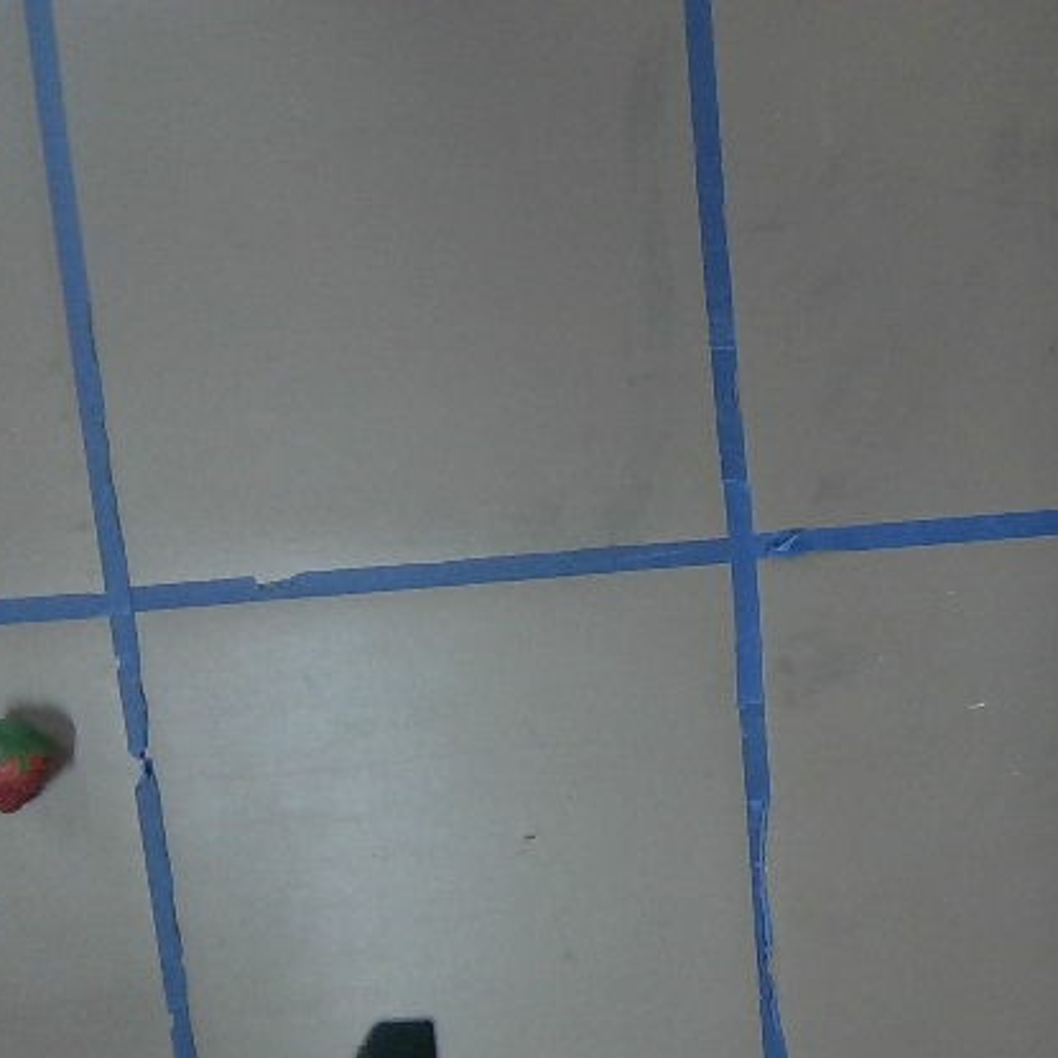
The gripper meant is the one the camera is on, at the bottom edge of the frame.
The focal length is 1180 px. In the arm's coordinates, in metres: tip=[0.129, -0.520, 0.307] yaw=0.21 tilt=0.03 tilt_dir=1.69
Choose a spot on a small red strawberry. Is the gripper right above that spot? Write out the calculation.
Small red strawberry: pixel (11, 758)
Going straight down, the gripper lands at: (739, 703)
Gap right in the picture ≈ -0.275 m
Gap up in the picture ≈ -0.011 m
Picture right, in the arm's axes = (cos(yaw), sin(yaw)) = (cos(0.21), sin(0.21)) = (0.978, 0.208)
Picture up, in the arm's axes = (-sin(yaw), cos(yaw)) = (-0.208, 0.978)
Move = gap right × picture right + gap up × picture up = -0.275 × (0.978, 0.208) + (-0.011) × (-0.208, 0.978) = (-0.267, -0.068) m
Target = tip + move = (0.129, -0.520) + (-0.267, -0.068) = (-0.138, -0.588) m
Length of the move = √((-0.267)² + (-0.068)²) = 0.276 m
Lined up (within 0.02 m)? 0.276 ≥ 0.02, so no
